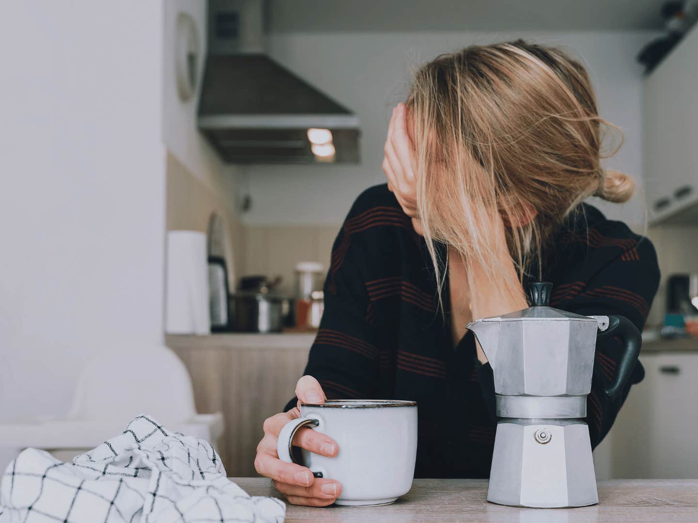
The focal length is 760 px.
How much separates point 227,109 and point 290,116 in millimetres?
204

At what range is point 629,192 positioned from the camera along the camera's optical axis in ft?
3.01

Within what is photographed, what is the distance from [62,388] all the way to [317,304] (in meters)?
0.93

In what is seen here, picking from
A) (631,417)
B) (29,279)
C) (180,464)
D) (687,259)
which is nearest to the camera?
(180,464)

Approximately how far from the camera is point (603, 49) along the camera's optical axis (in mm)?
3365

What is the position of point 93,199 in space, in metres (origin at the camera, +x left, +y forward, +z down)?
(0.64, 1.88, -0.16)

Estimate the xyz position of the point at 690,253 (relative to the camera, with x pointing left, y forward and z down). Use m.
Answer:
(-1.46, 3.27, -0.04)

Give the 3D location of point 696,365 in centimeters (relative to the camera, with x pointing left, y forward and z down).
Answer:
(-109, 240, 33)

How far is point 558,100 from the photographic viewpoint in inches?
30.8

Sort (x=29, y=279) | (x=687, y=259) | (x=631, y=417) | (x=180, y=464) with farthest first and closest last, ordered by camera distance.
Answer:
(x=687, y=259) → (x=631, y=417) → (x=29, y=279) → (x=180, y=464)

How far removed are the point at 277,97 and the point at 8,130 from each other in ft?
3.07

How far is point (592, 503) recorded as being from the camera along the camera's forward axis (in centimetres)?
57

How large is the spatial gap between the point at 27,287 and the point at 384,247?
3.93 feet

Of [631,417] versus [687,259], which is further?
[687,259]

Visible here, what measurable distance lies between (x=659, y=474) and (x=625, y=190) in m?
2.01

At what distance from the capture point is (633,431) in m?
2.73

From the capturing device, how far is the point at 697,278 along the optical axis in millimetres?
3148

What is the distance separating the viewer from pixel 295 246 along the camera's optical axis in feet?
11.0

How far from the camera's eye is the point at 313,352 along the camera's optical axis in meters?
0.87

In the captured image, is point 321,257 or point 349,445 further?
point 321,257

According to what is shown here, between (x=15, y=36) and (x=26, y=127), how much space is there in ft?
0.74

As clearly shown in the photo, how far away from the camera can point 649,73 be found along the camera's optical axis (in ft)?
10.7

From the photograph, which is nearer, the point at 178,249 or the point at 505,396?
the point at 505,396
